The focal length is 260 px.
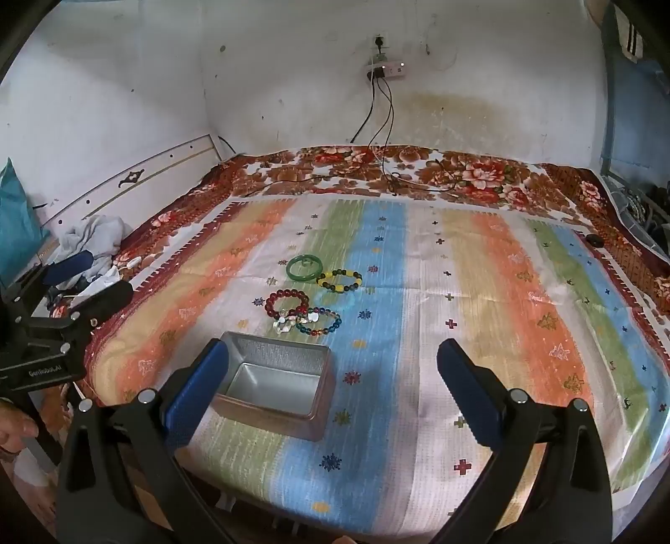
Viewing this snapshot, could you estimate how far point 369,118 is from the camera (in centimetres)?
102.6

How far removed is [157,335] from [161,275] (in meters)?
0.23

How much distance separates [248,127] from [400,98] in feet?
2.63

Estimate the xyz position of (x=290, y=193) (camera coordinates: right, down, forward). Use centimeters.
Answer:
(-15.7, -27.5, 88.0)

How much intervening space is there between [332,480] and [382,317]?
258 mm

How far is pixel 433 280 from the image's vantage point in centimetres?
45.7

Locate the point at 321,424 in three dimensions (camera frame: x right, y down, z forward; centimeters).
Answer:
(-1.4, 16.8, 24.6)

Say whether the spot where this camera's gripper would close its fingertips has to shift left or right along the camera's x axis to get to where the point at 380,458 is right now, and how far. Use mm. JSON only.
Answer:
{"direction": "right", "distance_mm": 48}

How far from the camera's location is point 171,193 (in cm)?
98.7

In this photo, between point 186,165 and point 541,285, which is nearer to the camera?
point 541,285

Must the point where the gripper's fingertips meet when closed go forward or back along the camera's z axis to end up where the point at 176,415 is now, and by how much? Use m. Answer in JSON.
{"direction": "back", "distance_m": 0.067}

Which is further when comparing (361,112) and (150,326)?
(361,112)

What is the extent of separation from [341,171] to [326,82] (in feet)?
1.56

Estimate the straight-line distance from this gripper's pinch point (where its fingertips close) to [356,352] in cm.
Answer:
23.9

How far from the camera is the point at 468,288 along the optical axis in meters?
0.43

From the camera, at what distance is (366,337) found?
37.5 centimetres

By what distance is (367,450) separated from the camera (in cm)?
23.1

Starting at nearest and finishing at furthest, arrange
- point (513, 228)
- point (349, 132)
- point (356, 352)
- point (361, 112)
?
point (356, 352) < point (513, 228) < point (361, 112) < point (349, 132)

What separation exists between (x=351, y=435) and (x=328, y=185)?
84.0 cm

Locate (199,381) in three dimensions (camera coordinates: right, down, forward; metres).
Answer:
(-0.051, 0.041, 0.080)

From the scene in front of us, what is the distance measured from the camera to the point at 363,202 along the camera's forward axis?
30.40 inches

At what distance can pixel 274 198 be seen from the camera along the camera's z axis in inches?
33.96

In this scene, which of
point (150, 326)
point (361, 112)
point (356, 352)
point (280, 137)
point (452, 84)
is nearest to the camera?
point (356, 352)

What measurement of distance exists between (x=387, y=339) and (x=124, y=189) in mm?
1129

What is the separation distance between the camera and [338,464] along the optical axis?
0.22 m

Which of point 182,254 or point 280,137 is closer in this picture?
point 182,254

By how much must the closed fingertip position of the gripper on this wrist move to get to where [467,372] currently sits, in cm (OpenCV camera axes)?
(4.9, 0.2, -4.6)
